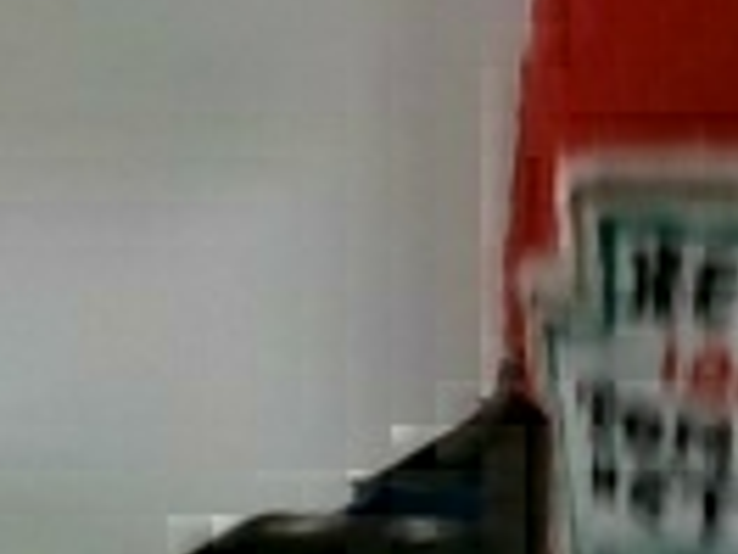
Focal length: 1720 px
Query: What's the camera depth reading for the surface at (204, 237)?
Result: 0.212 meters from the camera.
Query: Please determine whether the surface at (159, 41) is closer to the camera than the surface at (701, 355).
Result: no
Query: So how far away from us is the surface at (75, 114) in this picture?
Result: Looks like 0.214 meters.
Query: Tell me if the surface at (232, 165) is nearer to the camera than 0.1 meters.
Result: no
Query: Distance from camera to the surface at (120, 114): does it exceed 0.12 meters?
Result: yes
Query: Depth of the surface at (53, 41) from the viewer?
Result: 0.214 meters, roughly.
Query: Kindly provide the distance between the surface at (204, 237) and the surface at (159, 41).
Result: 0.024 meters or so.
